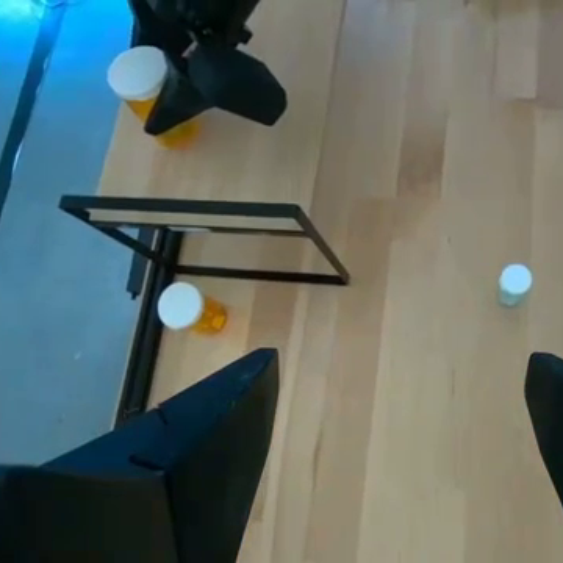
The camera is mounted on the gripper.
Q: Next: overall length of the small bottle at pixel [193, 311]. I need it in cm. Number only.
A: 7.2
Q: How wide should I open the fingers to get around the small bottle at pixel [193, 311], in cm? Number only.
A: 3.9
